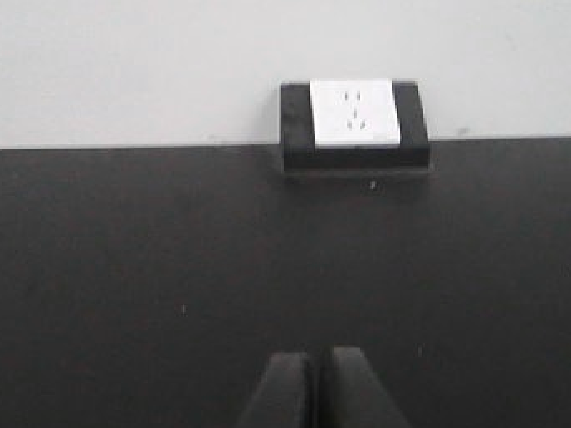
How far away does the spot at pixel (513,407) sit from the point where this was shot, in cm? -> 47.2 centimetres
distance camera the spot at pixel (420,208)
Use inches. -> 28.8 inches
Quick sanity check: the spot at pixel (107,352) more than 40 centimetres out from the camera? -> Yep
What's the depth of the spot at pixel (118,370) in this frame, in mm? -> 513 millimetres
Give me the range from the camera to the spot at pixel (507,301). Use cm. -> 58.2 centimetres
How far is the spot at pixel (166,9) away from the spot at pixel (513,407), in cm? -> 53.9 centimetres
